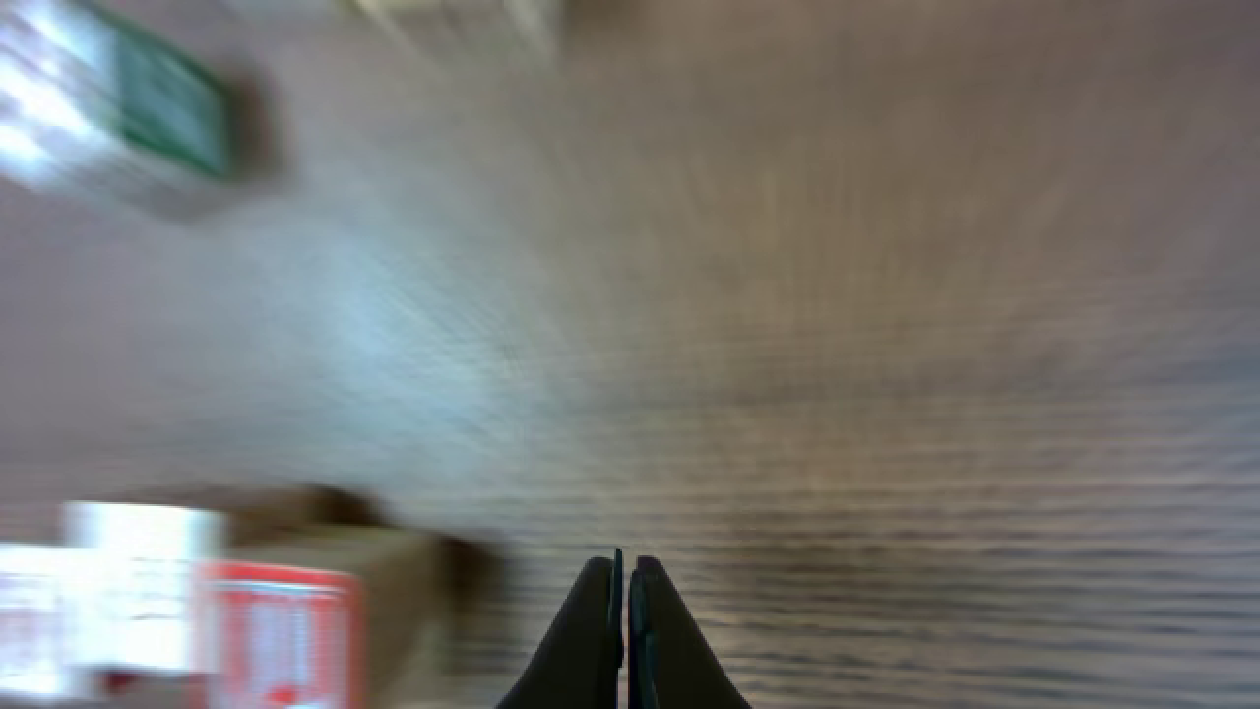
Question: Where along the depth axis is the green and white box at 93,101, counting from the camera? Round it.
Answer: Roughly 13 centimeters.

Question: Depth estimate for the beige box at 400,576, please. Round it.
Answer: Roughly 12 centimeters.

